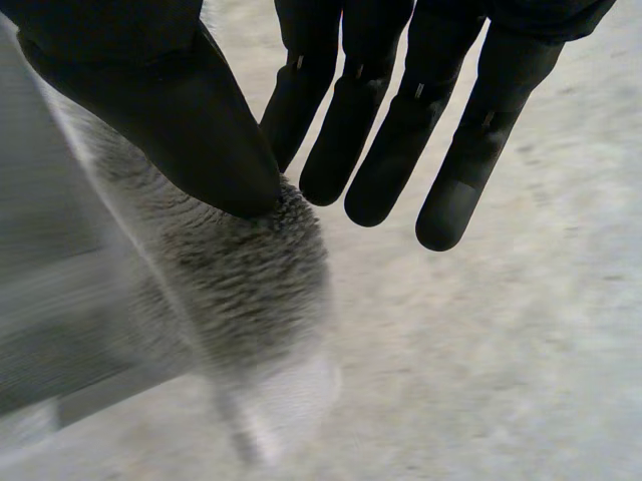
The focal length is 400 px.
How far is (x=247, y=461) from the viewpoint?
0.51 meters

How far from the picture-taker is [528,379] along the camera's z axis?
1.928 feet

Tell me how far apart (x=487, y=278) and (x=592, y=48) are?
0.41m

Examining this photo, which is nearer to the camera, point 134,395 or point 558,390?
point 134,395

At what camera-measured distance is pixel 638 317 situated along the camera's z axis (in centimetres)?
62.3

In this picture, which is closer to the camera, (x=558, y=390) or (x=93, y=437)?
(x=93, y=437)

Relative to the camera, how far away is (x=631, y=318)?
621 millimetres

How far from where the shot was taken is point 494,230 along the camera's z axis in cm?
58.7

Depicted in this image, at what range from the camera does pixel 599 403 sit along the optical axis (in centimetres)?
60.6

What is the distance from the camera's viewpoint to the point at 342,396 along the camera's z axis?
1.761ft

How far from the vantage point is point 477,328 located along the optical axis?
0.58 metres

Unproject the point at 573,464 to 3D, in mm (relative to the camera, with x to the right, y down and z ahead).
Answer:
(388, 345, 593)

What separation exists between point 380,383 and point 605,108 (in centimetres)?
56.0

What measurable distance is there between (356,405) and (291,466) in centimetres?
11.7

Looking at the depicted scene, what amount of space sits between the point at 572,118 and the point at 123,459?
31.54 inches

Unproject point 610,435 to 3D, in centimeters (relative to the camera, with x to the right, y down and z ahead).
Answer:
(45.3, 30.7, 60.6)

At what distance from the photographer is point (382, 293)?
1.813 ft

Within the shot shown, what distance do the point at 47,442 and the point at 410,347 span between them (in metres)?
0.47

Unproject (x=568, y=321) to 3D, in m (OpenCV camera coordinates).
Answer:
(0.386, 0.130, 0.603)

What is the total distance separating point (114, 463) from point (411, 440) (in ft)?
1.27
